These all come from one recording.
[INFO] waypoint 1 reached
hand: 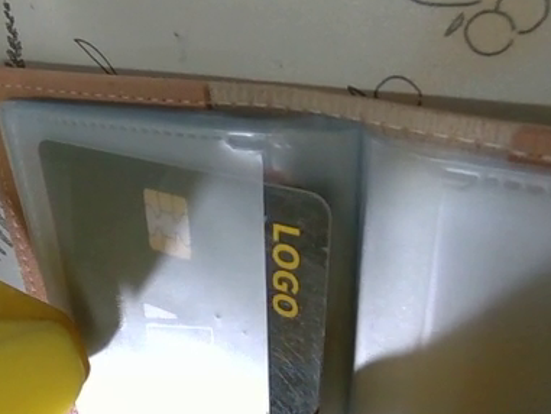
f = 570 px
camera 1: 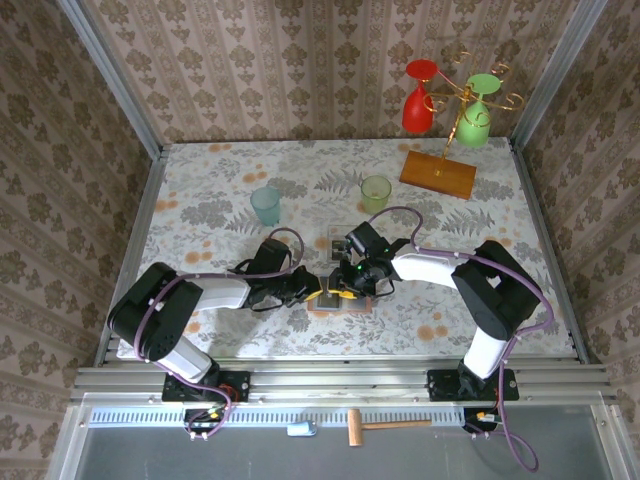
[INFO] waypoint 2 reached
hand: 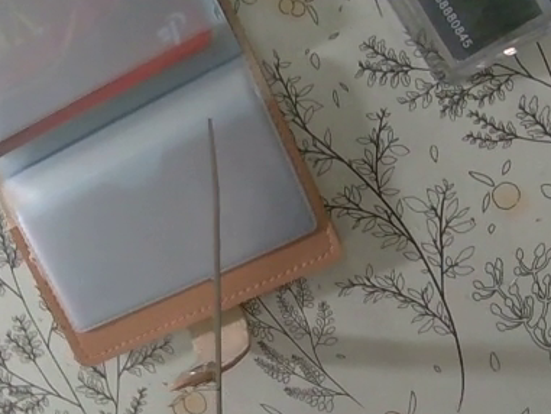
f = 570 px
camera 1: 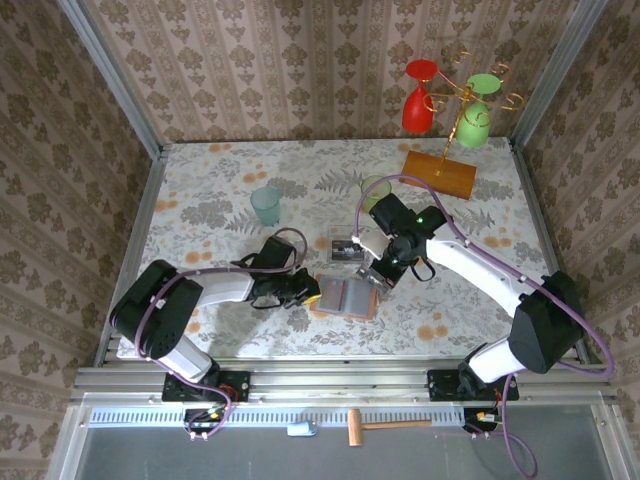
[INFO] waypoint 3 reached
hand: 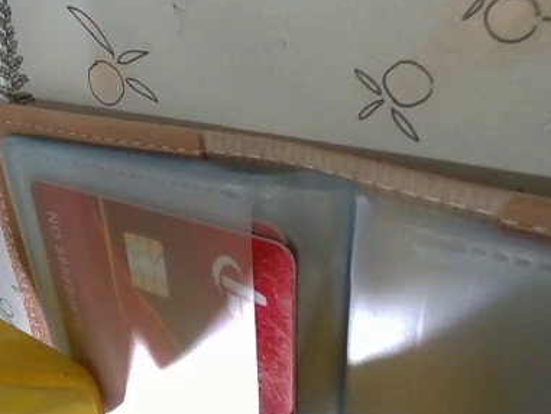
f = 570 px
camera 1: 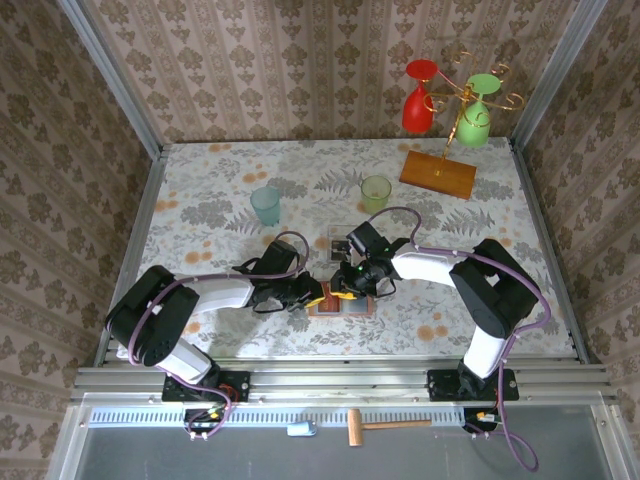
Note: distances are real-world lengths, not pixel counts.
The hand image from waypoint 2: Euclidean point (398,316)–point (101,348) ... 11 cm
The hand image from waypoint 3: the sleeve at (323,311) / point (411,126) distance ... 3 cm
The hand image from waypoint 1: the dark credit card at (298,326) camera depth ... 9 cm
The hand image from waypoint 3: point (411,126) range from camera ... 7 cm
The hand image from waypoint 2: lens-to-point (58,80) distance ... 18 cm
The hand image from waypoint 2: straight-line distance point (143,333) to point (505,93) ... 15 cm
